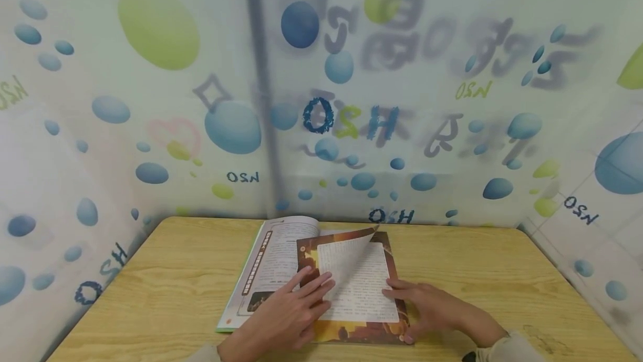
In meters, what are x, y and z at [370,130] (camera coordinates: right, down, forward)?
(0.103, -0.118, 0.519)

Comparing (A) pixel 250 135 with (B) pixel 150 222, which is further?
(B) pixel 150 222

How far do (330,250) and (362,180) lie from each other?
21.2cm

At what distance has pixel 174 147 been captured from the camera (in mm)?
566

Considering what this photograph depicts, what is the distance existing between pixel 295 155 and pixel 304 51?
9.32 inches

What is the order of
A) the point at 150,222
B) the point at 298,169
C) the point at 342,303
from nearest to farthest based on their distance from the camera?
the point at 342,303
the point at 298,169
the point at 150,222

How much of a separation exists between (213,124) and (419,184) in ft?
1.629

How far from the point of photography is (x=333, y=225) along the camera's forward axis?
68.3 centimetres

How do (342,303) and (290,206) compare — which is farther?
(290,206)

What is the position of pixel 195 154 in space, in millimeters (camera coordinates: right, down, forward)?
(-288, -67, 574)

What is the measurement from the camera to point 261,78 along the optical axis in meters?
0.463

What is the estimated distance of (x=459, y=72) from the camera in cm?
44.4

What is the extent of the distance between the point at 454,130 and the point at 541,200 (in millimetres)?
334

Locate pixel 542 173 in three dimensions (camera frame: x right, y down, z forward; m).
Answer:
(0.494, -0.020, 0.550)

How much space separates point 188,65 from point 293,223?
0.422 m

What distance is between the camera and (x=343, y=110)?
1.677ft

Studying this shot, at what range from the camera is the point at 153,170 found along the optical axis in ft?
1.968

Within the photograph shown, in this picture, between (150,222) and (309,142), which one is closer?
(309,142)

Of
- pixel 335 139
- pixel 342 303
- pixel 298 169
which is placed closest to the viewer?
pixel 342 303

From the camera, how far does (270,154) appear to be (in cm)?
57.0

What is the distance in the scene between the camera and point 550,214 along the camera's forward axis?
1.999 ft

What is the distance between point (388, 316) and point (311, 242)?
216 millimetres

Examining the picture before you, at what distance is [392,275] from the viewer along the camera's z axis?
549 mm
